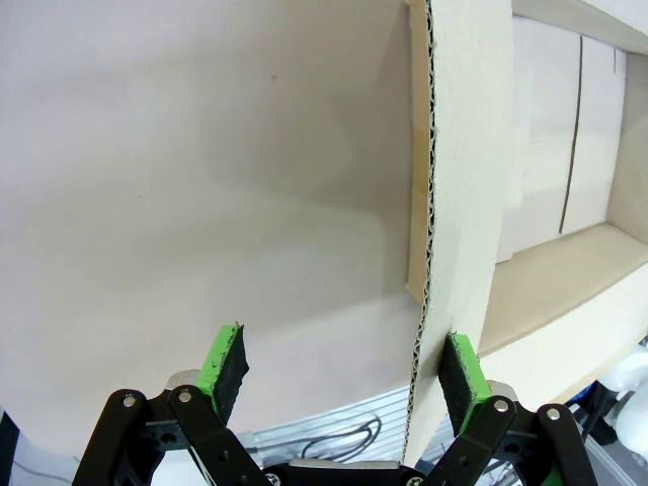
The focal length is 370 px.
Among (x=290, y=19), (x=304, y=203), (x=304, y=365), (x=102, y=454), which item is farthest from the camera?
(x=304, y=365)

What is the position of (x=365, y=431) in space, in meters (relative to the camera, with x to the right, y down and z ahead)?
(0.081, 0.366, 0.669)

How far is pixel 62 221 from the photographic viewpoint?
8.31 inches

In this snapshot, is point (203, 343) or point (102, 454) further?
point (203, 343)

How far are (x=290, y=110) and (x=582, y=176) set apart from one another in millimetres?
352

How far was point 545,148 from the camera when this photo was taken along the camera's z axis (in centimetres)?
31.7

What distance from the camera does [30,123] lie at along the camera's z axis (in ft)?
0.576

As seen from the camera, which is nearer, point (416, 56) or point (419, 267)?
point (416, 56)

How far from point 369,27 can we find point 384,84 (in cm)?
4.3

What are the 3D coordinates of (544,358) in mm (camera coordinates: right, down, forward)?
(192, 96, 271)

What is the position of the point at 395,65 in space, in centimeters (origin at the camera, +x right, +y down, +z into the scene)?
(5.2, -13.3, 24.1)

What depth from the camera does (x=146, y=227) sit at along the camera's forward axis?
0.236 metres

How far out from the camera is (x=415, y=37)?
9.14 inches

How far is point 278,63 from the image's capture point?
21.7 centimetres

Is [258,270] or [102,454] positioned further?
[258,270]

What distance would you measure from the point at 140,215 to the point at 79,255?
0.058 metres

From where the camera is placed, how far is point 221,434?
0.276ft

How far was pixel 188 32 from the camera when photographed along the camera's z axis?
0.624 ft

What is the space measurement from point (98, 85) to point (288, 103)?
12.7 centimetres

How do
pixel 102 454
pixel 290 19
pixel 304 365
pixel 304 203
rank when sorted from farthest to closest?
pixel 304 365 > pixel 304 203 > pixel 290 19 > pixel 102 454

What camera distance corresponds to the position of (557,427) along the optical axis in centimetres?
8.4

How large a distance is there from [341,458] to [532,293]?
0.575m

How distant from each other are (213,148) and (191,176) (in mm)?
24
